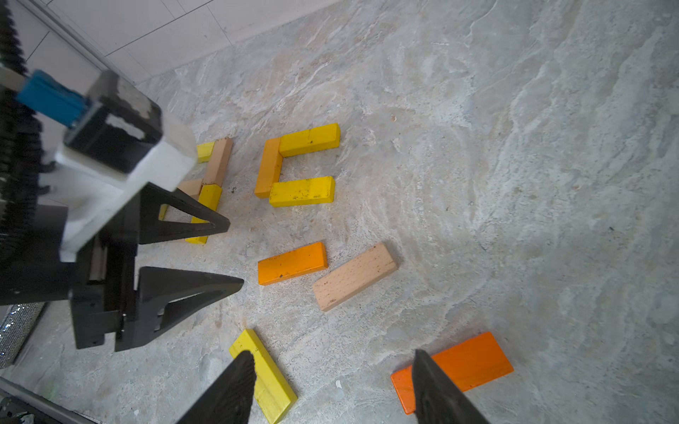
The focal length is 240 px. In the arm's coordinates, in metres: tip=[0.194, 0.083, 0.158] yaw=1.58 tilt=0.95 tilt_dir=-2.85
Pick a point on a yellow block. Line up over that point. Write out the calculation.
Yellow block: pixel (262, 375)
Where the gripper would land: (387, 350)
Offset right in the image ≈ -0.127 m
Offset up in the image ≈ -0.023 m
Image right, in the arm's axes = (cos(yaw), sin(yaw)) = (cos(1.58), sin(1.58)) = (-0.009, 1.000)
Image up, in the arm's axes = (-sin(yaw), cos(yaw)) = (-1.000, -0.009)
Move = offset right · image right + offset up · image up = -0.127 · (-0.009, 1.000) + (-0.023) · (-1.000, -0.009) = (0.024, -0.127) m
New position = tip + move = (0.194, 0.083) + (0.024, -0.127) = (0.218, -0.044) m
Length of the move = √(0.024² + (-0.127)²) = 0.129 m
Already lined up (within 0.02 m)? 0.129 ≥ 0.02, so no
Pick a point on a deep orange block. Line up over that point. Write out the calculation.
Deep orange block: pixel (462, 363)
Where the gripper would land: (387, 350)
Offset right in the image ≈ 0.062 m
Offset up in the image ≈ -0.007 m
Image right, in the arm's axes = (cos(yaw), sin(yaw)) = (cos(1.58), sin(1.58)) = (-0.009, 1.000)
Image up, in the arm's axes = (-sin(yaw), cos(yaw)) = (-1.000, -0.009)
Move = offset right · image right + offset up · image up = 0.062 · (-0.009, 1.000) + (-0.007) · (-1.000, -0.009) = (0.006, 0.062) m
New position = tip + move = (0.194, 0.083) + (0.006, 0.062) = (0.200, 0.145) m
Length of the move = √(0.006² + 0.062²) = 0.062 m
Already lined up (within 0.02 m)? 0.062 ≥ 0.02, so no
